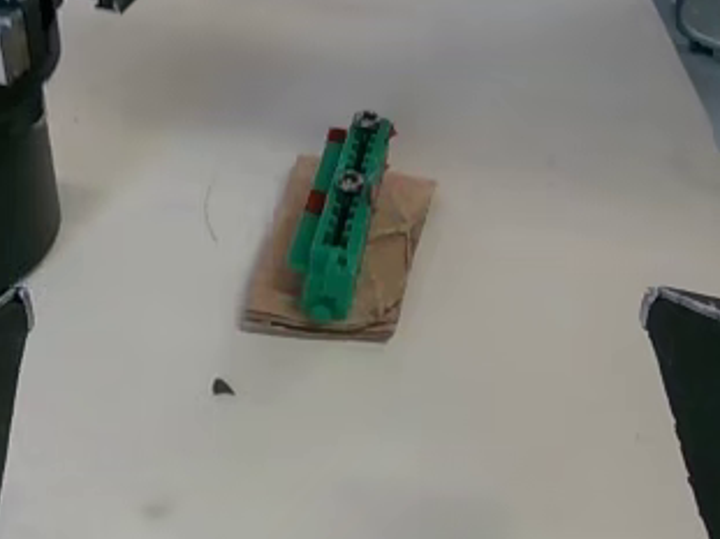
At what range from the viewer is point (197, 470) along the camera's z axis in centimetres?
13.9

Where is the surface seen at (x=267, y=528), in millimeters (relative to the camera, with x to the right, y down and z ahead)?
(-14, 38, 133)

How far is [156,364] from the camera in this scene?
0.510 feet

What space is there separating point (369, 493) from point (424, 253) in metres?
0.06

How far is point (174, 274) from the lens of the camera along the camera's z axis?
17.2cm

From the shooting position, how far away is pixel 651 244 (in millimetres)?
191

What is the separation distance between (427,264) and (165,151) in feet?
0.21

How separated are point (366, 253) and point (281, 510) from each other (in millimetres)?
57

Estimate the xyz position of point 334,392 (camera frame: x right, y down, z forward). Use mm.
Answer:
(-5, 21, 155)

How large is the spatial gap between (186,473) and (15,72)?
0.212 ft

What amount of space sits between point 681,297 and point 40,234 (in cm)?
11.5

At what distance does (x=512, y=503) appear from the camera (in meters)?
0.14

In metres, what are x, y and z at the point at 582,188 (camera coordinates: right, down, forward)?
(0.047, -0.018, 0.203)

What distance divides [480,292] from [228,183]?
0.190 ft

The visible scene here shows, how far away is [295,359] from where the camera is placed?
0.16 m

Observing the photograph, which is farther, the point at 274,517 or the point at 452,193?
the point at 452,193

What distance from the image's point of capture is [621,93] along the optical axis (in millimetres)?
235

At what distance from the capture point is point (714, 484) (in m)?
0.09

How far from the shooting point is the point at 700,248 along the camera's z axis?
0.628ft

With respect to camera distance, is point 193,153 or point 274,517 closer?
point 274,517
